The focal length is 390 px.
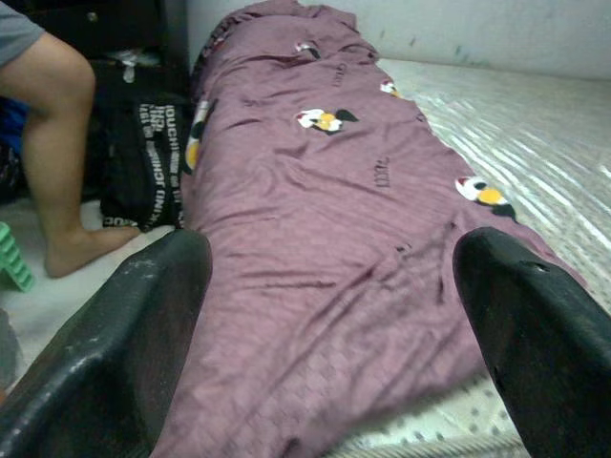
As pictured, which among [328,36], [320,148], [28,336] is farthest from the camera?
[328,36]

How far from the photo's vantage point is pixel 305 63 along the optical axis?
104.1 centimetres

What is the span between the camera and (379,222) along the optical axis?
1.705 ft

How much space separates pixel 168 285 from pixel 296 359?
25.2 cm

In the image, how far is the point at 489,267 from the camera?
0.274 ft

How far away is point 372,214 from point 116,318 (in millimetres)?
491

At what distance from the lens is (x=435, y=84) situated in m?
1.196

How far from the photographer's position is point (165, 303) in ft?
0.237

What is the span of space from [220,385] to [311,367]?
0.254ft

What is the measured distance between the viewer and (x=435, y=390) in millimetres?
304

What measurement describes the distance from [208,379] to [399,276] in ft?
0.678

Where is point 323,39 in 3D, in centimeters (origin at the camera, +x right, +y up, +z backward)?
(4.6, 57.1, -115.7)

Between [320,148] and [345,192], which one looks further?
[320,148]

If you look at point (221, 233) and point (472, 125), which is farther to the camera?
point (472, 125)

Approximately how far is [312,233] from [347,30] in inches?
39.06

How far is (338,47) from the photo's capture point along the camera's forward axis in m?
1.155

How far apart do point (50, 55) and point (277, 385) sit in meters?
0.724

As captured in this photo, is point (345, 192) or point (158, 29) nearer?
point (345, 192)

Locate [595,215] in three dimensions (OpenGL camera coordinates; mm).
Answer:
(482, 25, -644)

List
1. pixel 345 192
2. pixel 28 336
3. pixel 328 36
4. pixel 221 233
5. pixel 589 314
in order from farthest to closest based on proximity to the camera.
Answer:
1. pixel 328 36
2. pixel 28 336
3. pixel 345 192
4. pixel 221 233
5. pixel 589 314

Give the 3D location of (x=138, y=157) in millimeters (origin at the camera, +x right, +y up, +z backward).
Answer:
(-453, 193, -1035)

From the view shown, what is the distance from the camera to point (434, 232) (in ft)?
1.543

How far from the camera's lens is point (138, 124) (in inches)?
40.41
